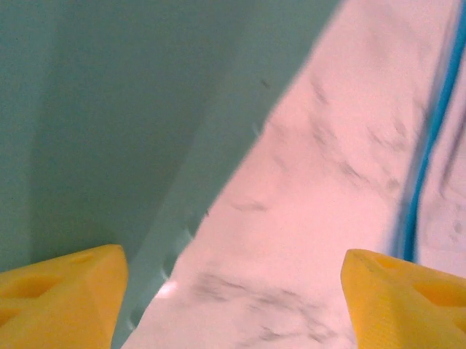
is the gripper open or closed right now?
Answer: it's open
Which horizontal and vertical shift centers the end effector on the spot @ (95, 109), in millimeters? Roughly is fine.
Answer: left 40, then up 49
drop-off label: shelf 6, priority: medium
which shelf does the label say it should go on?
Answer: the label says it should go on shelf 6.
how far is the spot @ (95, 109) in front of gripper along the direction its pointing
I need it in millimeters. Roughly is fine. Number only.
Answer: 11
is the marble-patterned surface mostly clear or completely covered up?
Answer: it's partly clear, with a good stretch of it showing through the middle.
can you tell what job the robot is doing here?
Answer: it's not clear, but the gripper is held open over a marbled surface with a large grey-green thing beside it.
